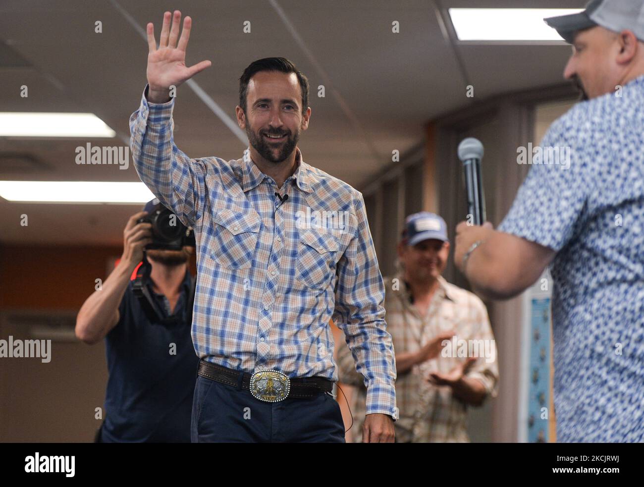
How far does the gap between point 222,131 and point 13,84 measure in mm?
869

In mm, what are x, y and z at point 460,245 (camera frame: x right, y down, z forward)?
(203, 3, 1076)

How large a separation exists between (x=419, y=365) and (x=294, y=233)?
3.36ft

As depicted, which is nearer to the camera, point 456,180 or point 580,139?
point 580,139

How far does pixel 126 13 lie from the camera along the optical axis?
2.54m

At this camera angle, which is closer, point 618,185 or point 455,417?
point 618,185

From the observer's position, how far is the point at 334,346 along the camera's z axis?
1543 millimetres

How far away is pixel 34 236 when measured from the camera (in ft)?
10.6

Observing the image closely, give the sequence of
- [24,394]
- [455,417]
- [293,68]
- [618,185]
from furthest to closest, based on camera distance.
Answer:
[24,394] > [455,417] > [293,68] > [618,185]

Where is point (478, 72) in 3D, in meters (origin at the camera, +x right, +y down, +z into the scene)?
(0.62, -0.68, 2.93)

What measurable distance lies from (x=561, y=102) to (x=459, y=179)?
533 mm

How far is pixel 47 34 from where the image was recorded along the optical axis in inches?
107

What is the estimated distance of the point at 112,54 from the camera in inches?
110

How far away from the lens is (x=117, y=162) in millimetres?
3289

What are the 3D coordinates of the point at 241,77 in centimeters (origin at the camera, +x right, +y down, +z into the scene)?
(-18, -38, 168)

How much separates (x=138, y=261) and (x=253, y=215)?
0.57 meters

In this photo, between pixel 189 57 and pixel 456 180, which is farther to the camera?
pixel 456 180

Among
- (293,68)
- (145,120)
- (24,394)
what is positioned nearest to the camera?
(145,120)

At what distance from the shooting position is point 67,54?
2.84 metres

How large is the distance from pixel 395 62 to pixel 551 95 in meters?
0.74

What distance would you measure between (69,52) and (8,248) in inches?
36.6

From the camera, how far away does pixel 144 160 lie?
142 cm

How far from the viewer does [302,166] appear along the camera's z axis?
1645 millimetres
